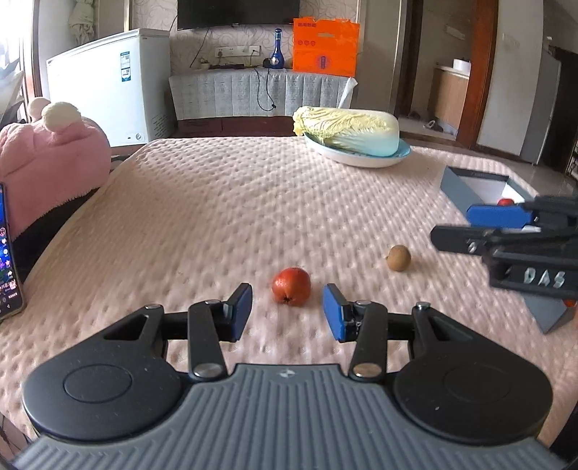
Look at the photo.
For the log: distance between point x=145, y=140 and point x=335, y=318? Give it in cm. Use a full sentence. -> A string stretched from point x=145, y=140 to point x=335, y=318 would measure 181.3cm.
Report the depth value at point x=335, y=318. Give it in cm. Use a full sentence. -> The estimated depth of point x=335, y=318 from the camera is 11.2cm.
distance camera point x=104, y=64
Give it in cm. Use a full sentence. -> The picture puts point x=104, y=64 at a depth of 115.2cm.
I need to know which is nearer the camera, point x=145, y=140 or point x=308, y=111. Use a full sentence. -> From the camera's viewpoint, the closer of point x=145, y=140 and point x=308, y=111 is point x=308, y=111.
